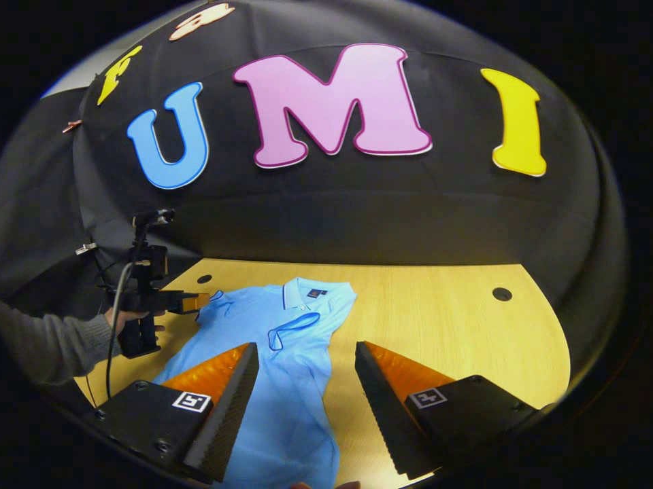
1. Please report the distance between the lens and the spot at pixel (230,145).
Maybe 15.5 inches.
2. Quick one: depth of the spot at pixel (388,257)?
Roughly 21.5 inches from the viewpoint.
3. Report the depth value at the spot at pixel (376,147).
About 14.5 inches.
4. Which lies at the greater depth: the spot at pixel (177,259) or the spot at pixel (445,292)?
It would be the spot at pixel (177,259).
